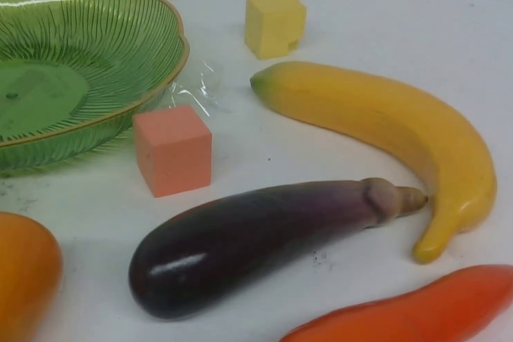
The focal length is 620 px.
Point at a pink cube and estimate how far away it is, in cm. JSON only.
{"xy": [174, 136], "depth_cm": 33.4}
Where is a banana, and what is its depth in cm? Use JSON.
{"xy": [357, 103], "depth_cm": 37.0}
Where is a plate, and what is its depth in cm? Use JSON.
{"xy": [5, 81], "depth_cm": 46.0}
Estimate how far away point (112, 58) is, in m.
0.468
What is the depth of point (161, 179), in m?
0.348
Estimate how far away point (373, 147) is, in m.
0.384
